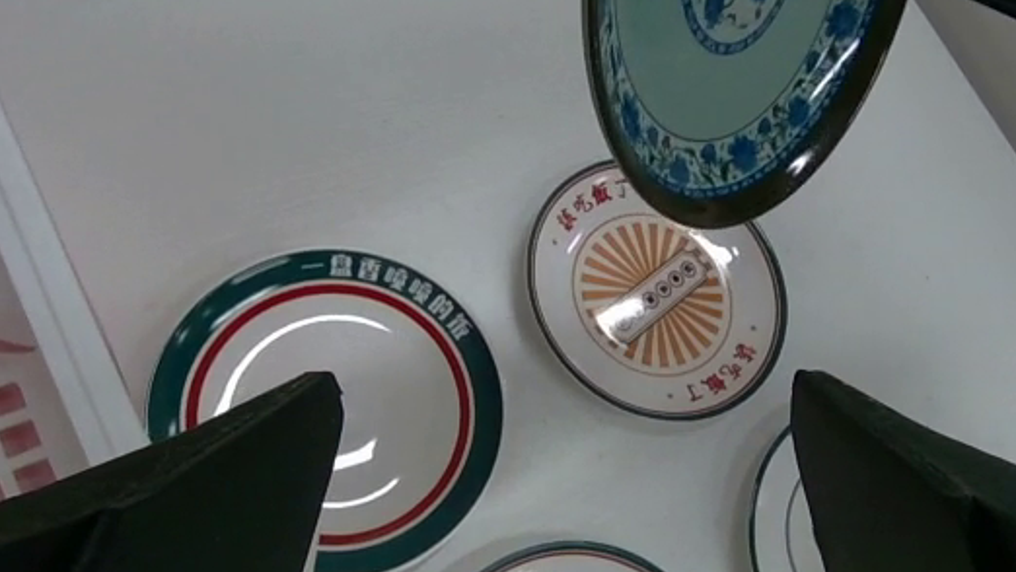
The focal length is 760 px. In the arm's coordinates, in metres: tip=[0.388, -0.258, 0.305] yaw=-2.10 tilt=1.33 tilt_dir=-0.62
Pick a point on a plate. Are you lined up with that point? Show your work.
Plate: at (357, 314)
Spot straight below the gripper: (403, 548)
Gap right in the picture: about -0.037 m
Gap up in the picture: about 0.124 m
Picture right, in the arm's axes = (cos(yaw), sin(yaw)) = (cos(-2.10), sin(-2.10)) = (-0.505, -0.863)
Picture up, in the arm's axes = (-sin(yaw), cos(yaw)) = (0.863, -0.505)
Move = gap right * picture right + gap up * picture up = -0.037 * (-0.505, -0.863) + 0.124 * (0.863, -0.505) = (0.126, -0.031) m
Target = tip + move = (0.388, -0.258) + (0.126, -0.031) = (0.514, -0.289) m
Distance to move = sqrt(0.126^2 + (-0.031)^2) = 0.130 m
Lined up (within 0.02 m)? 0.130 >= 0.02, so no
